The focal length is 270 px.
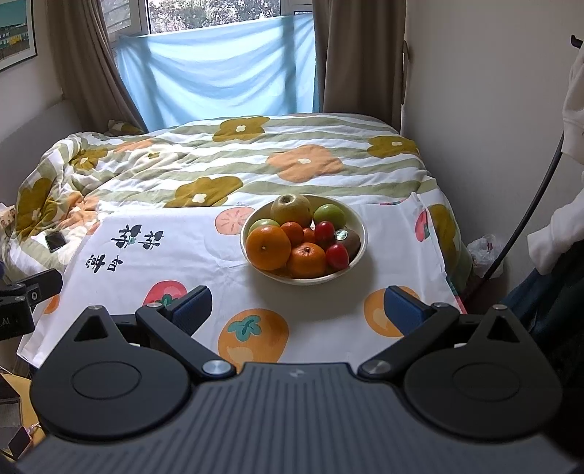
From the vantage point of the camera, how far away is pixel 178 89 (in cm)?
150.9

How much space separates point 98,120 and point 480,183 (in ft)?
7.429

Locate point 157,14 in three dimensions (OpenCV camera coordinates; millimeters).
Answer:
(-875, -1336, 1160)

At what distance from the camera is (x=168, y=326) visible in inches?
2.95

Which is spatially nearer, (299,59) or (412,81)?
(412,81)

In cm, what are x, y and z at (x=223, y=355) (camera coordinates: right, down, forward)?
(-9.2, 16.8, 31.2)

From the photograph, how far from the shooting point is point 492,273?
23.01 inches

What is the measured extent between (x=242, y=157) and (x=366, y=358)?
0.947 m

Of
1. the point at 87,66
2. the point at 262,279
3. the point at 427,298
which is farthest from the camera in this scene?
the point at 87,66

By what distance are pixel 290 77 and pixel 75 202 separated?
1408 millimetres

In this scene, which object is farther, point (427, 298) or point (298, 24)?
point (298, 24)

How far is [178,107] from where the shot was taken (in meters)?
1.585

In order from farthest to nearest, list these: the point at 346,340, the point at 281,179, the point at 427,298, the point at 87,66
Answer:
the point at 87,66, the point at 281,179, the point at 427,298, the point at 346,340

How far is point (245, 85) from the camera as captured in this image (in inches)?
60.74

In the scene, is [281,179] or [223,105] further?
[223,105]

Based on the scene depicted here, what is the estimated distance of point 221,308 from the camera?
0.368 m

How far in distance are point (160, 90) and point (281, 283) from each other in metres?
1.716

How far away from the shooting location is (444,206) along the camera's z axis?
2.481 feet

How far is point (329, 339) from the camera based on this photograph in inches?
12.93

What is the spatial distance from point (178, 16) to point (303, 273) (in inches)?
69.11

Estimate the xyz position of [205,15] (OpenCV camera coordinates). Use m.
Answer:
(-0.551, -1.279, 1.224)

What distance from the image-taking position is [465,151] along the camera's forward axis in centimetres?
89.8

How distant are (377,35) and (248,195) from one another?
3.896 ft
